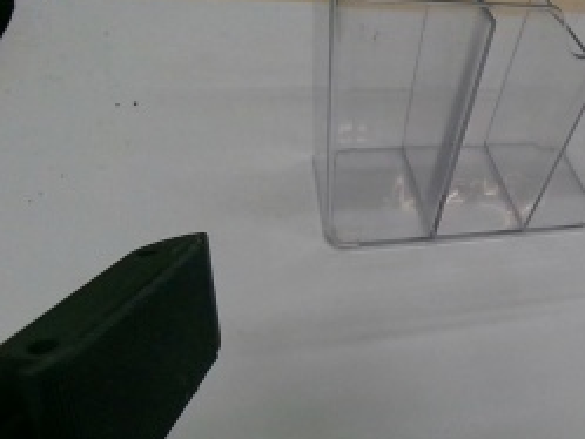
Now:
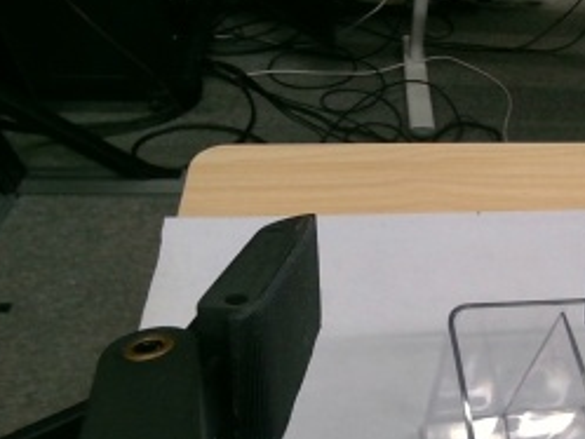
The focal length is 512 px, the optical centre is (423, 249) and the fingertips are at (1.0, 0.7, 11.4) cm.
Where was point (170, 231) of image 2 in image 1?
[26, 1]
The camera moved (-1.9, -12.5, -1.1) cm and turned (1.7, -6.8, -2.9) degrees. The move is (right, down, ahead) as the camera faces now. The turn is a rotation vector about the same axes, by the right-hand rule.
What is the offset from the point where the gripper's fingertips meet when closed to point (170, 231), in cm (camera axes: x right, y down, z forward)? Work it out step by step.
In image 1: (26, 1)
Lens distortion: small
With the camera's turn undone = (26, 1) rotated by (-1.7, 6.8, 2.9) degrees = (131, 21)
Parallax in y = 21 − 231 = -210 px
Pixels from centre = 21 − 249 = -228 px
Depth = (focal length × move down − pixels from centre × move ahead) ÷ parallax = (512 × (-12.5) − (-228) × (-1.1)) ÷ (-210) = (-6400 − 250.8) ÷ (-210) = -6650.8 ÷ (-210) = 31.7 cm
Right of the camera = (x − centre x) × depth ÷ focal length = (170 − 423) × 31.7 ÷ 512 = -15.7 cm
Down from the camera = (y − centre y) × depth ÷ focal length = (231 − 249) × 31.7 ÷ 512 = -1.1 cm
From the fingertips = (right, down, depth) − fingertips = (-15.7, -1.1, 31.7) − (1.0, 0.7, 11.4) = (-16.7, -1.8, 20.3) cm
Would closing now pinch that exact spot? no
